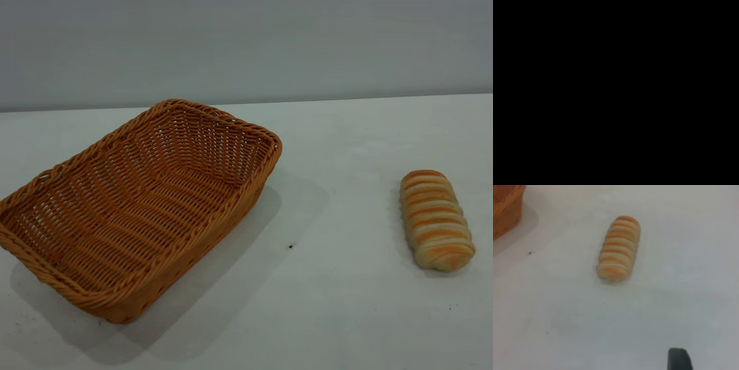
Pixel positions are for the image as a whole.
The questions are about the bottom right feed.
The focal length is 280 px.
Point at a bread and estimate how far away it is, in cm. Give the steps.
Location: (618, 247)
Opposite edges: (602, 245), (636, 253)
Size in the image = sqrt((636 - 602)^2 + (253 - 245)^2) = 35 px
True size ≈ 6.4 cm
Distance from the camera = focal length * true size / size in the image = 280 * 6.4 / 35 = 51.2 cm
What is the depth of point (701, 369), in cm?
42.5
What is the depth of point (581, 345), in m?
0.442
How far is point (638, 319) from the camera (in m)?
0.468
